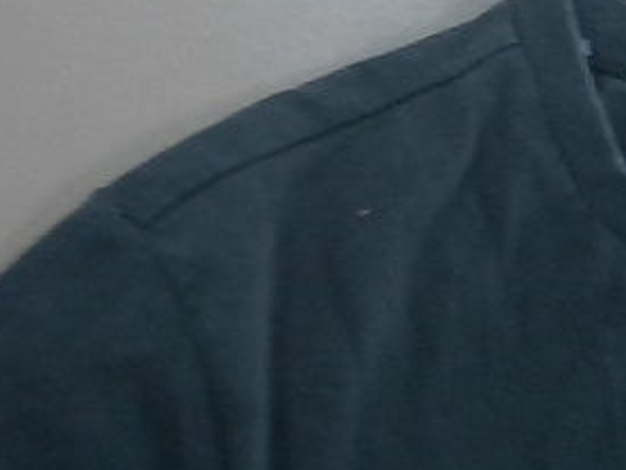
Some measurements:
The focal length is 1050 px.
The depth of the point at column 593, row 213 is 0.286 m.
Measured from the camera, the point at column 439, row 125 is 0.282 m away.
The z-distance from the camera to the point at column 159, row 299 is 0.250 m.
